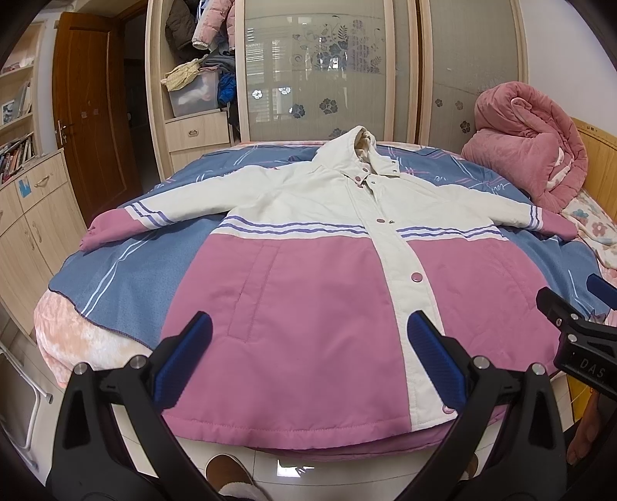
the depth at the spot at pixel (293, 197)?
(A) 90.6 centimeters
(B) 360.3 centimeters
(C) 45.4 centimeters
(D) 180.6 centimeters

(C) 45.4 centimeters

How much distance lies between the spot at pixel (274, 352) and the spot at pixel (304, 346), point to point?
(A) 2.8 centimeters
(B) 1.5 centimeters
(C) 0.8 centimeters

(A) 2.8 centimeters

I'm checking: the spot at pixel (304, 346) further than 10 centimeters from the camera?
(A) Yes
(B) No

(A) Yes

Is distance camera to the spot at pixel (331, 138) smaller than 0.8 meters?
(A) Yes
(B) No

(B) No

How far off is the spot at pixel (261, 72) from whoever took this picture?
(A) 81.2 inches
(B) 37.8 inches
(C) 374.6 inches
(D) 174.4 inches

(B) 37.8 inches

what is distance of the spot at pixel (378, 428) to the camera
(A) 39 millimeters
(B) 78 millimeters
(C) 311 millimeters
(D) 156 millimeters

(D) 156 millimeters

